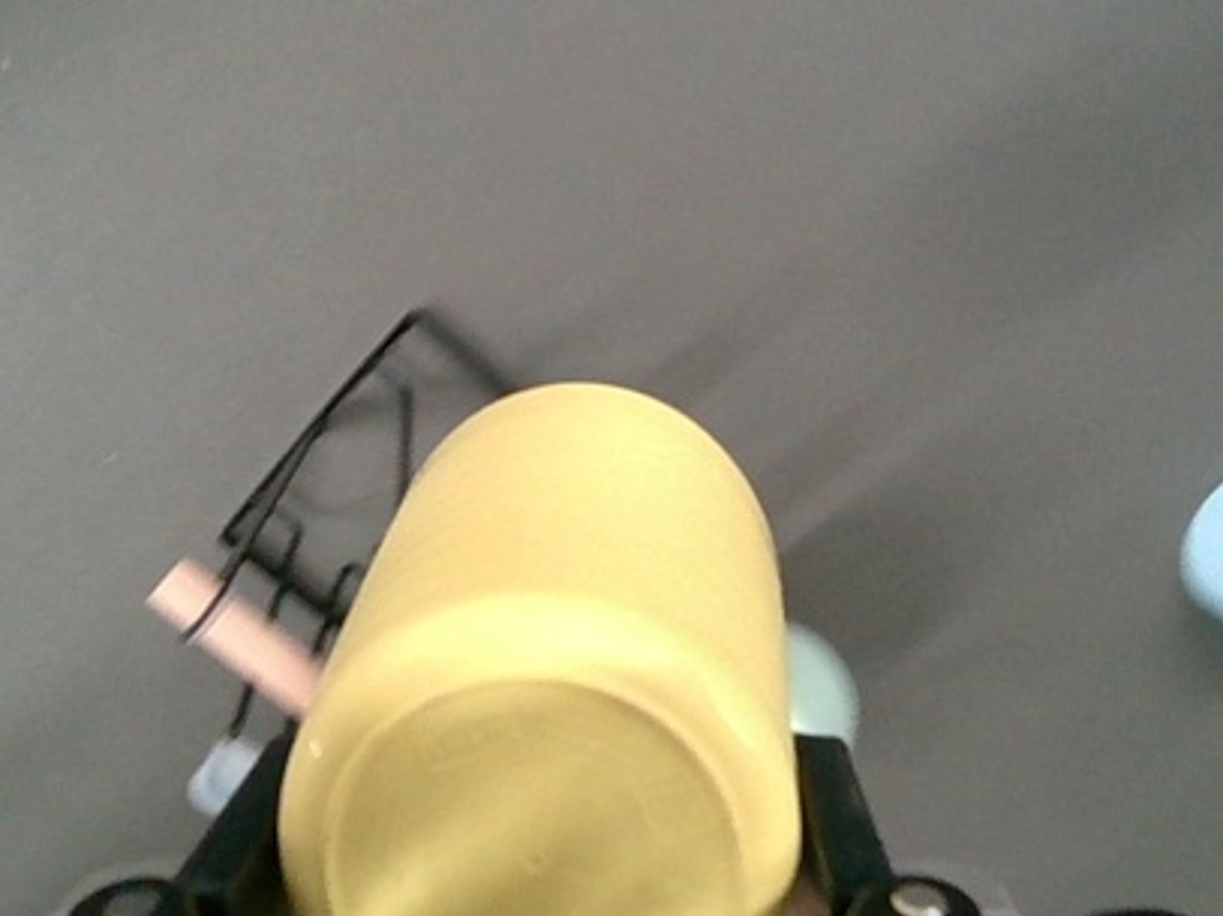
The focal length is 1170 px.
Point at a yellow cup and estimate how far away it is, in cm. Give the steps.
Position in the image: (545, 821)
Endpoints: (338, 649), (796, 838)
Size in pixels = √((796 - 338)² + (838 - 649)²) = 495 px
True size ≈ 5.6 cm
Depth = focal length · true size / size in pixels = 1170 · 5.6 / 495 = 13.2 cm
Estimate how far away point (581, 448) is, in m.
0.178
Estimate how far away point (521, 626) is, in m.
0.127
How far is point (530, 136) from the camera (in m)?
0.467
